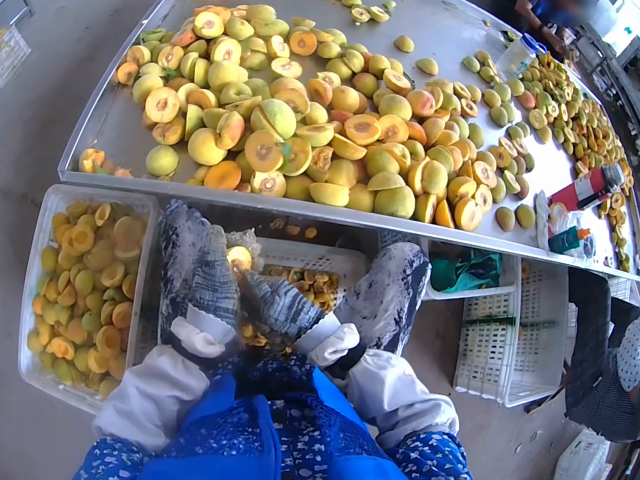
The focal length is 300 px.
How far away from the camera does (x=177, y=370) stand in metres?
0.288

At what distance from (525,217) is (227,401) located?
28.80 inches

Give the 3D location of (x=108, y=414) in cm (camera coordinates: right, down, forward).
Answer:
(-22.4, 19.9, 21.9)

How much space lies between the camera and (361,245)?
919 mm

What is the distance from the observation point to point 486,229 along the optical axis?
595 mm

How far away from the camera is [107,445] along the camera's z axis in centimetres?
18.8

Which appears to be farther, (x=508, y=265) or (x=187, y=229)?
(x=508, y=265)

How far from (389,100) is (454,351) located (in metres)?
0.852

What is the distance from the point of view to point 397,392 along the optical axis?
32.5 centimetres

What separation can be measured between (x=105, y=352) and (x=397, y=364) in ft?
1.931

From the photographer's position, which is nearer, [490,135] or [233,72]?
[233,72]

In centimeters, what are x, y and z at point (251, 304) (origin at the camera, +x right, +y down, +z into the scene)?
(-8.6, 8.3, 36.0)

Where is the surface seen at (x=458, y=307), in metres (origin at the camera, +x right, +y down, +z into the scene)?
(0.513, 0.242, 0.971)

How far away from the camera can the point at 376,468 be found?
0.180 metres

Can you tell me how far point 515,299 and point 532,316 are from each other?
1.189 feet

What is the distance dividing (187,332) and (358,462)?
22.8 centimetres

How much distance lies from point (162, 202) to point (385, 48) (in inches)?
28.29

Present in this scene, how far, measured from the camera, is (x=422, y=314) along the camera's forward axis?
3.198 feet

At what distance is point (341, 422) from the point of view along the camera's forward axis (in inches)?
9.86

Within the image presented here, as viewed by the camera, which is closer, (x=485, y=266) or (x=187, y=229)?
(x=187, y=229)

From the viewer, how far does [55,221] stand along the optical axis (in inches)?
22.29
